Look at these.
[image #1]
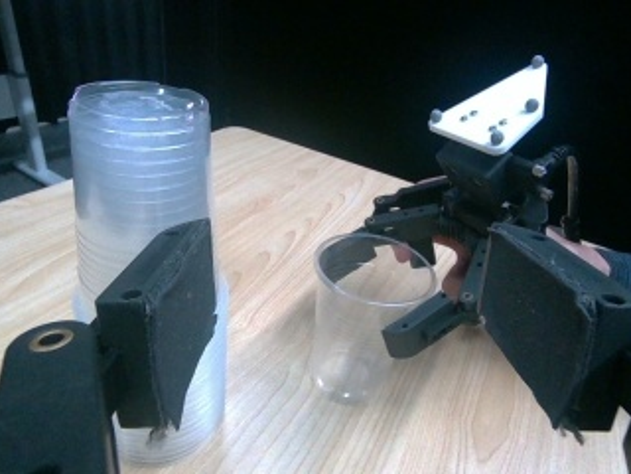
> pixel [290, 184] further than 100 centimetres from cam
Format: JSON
{"answer": false}
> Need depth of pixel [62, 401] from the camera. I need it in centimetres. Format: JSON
{"answer_cm": 5.2}
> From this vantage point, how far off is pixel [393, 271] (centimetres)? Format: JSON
{"answer_cm": 27.4}
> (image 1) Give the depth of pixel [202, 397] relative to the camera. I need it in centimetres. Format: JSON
{"answer_cm": 21.7}
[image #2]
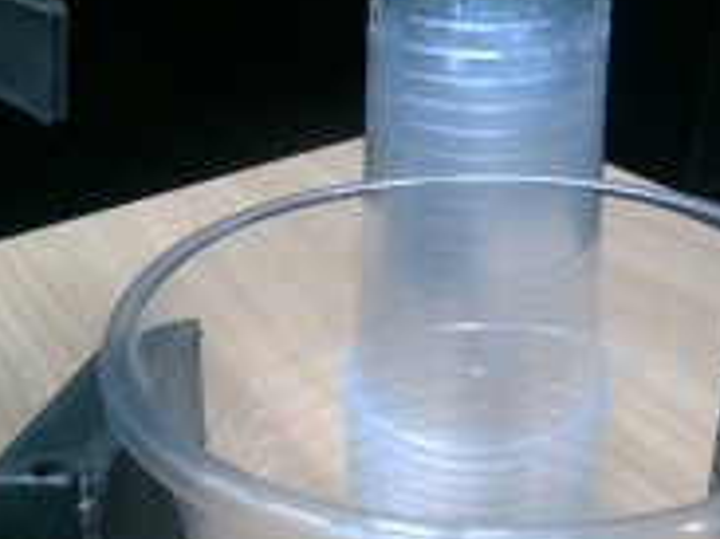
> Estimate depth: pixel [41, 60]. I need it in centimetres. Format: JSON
{"answer_cm": 19.0}
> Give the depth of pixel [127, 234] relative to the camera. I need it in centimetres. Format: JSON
{"answer_cm": 50.4}
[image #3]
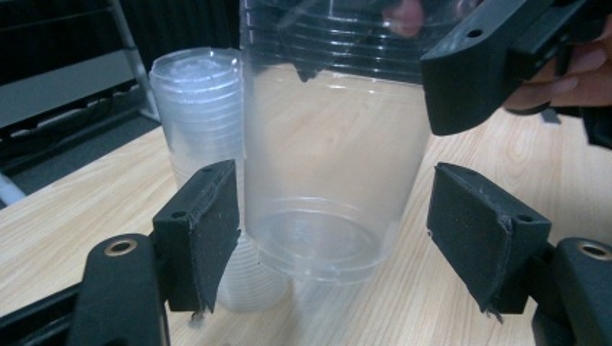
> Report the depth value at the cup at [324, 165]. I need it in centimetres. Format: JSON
{"answer_cm": 10.0}
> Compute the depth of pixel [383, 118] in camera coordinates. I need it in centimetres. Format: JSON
{"answer_cm": 9.2}
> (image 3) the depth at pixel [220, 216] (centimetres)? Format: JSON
{"answer_cm": 8.5}
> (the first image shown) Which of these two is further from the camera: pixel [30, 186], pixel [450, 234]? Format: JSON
{"answer": "pixel [30, 186]"}
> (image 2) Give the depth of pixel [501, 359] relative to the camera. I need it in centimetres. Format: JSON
{"answer_cm": 9.5}
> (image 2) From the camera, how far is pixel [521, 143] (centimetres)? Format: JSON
{"answer_cm": 17.1}
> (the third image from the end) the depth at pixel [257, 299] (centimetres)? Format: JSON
{"answer_cm": 35.1}
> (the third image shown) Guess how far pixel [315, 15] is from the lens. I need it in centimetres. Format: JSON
{"answer_cm": 8.2}
